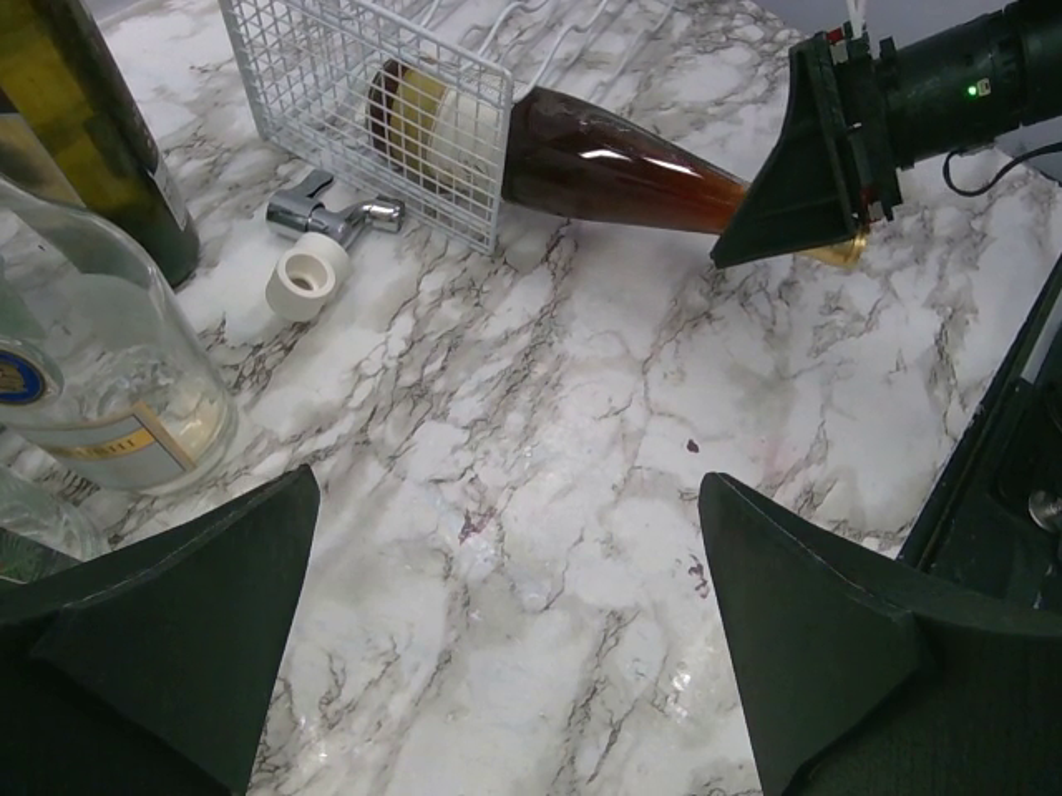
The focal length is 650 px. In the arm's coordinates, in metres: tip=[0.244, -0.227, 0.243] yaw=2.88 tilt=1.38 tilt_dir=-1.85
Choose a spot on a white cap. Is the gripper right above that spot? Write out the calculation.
White cap: pixel (311, 269)
Going straight down, the gripper lands at: (476, 646)
Error right in the image ≈ -0.110 m
Error up in the image ≈ 0.205 m
Image right, in the arm's axes = (cos(yaw), sin(yaw)) = (cos(2.88), sin(2.88)) = (-0.966, 0.259)
Image up, in the arm's axes = (-sin(yaw), cos(yaw)) = (-0.259, -0.966)
Move = error right × image right + error up × image up = -0.110 × (-0.966, 0.259) + 0.205 × (-0.259, -0.966) = (0.053, -0.227) m
Goal = tip + move = (0.244, -0.227) + (0.053, -0.227) = (0.297, -0.454) m
Distance to move = √(0.053² + (-0.227)²) = 0.233 m
Lined up (within 0.02 m)? 0.233 ≥ 0.02, so no
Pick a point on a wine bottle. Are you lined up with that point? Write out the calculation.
Wine bottle: pixel (584, 165)
Going straight down, the gripper lands at: (476, 646)
Error right in the image ≈ 0.051 m
Error up in the image ≈ 0.266 m
Image right, in the arm's axes = (cos(yaw), sin(yaw)) = (cos(2.88), sin(2.88)) = (-0.966, 0.259)
Image up, in the arm's axes = (-sin(yaw), cos(yaw)) = (-0.259, -0.966)
Move = error right × image right + error up × image up = 0.051 × (-0.966, 0.259) + 0.266 × (-0.259, -0.966) = (-0.118, -0.244) m
Goal = tip + move = (0.244, -0.227) + (-0.118, -0.244) = (0.126, -0.471) m
Distance to move = √((-0.118)² + (-0.244)²) = 0.271 m
Lined up (within 0.02 m)? 0.271 ≥ 0.02, so no
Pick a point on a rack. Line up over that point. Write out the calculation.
Rack: pixel (392, 95)
Going straight down, the gripper lands at: (476, 646)
Error right in the image ≈ -0.068 m
Error up in the image ≈ 0.300 m
Image right, in the arm's axes = (cos(yaw), sin(yaw)) = (cos(2.88), sin(2.88)) = (-0.966, 0.259)
Image up, in the arm's axes = (-sin(yaw), cos(yaw)) = (-0.259, -0.966)
Move = error right × image right + error up × image up = -0.068 × (-0.966, 0.259) + 0.300 × (-0.259, -0.966) = (-0.012, -0.307) m
Goal = tip + move = (0.244, -0.227) + (-0.012, -0.307) = (0.232, -0.534) m
Distance to move = √((-0.012)² + (-0.307)²) = 0.307 m
Already lined up (within 0.02 m)? 0.307 ≥ 0.02, so no
